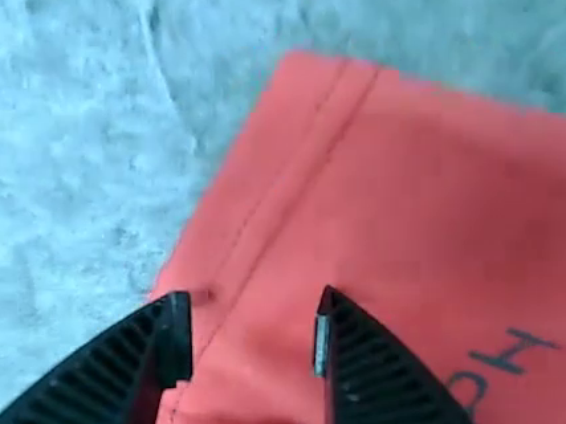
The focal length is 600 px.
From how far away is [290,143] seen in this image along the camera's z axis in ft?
0.50

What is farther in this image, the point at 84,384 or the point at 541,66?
the point at 541,66

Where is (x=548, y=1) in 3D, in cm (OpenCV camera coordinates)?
(6.0, -4.8, 14.5)

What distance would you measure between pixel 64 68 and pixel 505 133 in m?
0.11

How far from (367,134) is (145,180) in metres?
0.06

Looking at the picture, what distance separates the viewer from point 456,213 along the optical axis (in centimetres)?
14.9

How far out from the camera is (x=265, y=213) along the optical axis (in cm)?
15.2

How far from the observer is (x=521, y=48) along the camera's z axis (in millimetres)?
149

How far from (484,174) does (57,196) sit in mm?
110

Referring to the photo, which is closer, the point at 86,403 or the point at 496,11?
the point at 86,403

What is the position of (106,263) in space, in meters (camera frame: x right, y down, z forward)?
(-0.050, 0.015, 0.168)

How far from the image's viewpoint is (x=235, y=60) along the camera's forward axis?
151 millimetres

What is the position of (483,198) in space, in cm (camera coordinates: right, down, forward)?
(4.7, -0.3, 14.9)

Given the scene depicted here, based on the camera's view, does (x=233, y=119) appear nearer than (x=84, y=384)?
No

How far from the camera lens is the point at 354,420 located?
0.09m

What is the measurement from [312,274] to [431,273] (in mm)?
28

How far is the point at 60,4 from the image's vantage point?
14.5 cm

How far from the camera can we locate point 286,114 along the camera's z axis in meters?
0.15

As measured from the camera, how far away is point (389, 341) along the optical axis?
4.46 inches

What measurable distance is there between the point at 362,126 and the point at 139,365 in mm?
79

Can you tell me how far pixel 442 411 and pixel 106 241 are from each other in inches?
4.09
